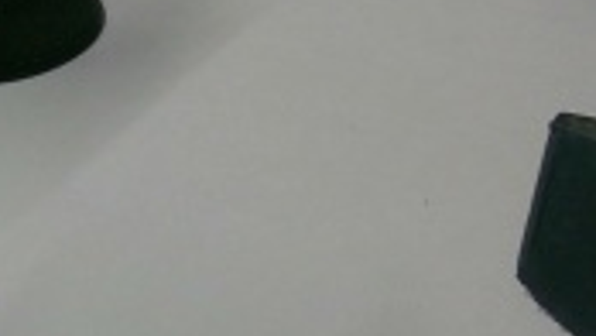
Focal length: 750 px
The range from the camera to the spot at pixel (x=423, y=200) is 0.23 m.
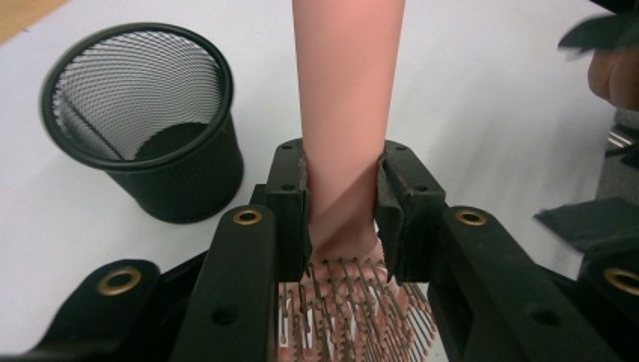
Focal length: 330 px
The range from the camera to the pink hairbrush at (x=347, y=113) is 0.08 m.
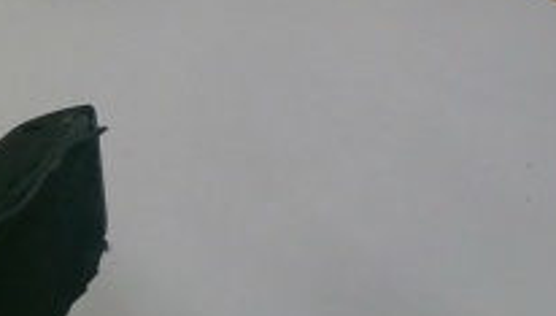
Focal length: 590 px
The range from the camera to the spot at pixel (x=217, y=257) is 0.16 m.
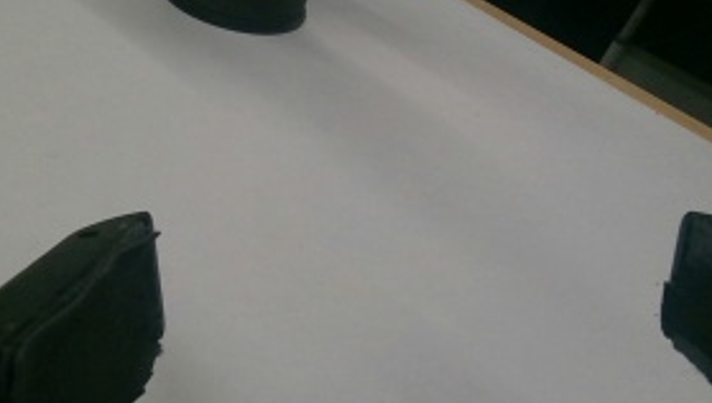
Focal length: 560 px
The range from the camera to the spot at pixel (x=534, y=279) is 0.21 m.
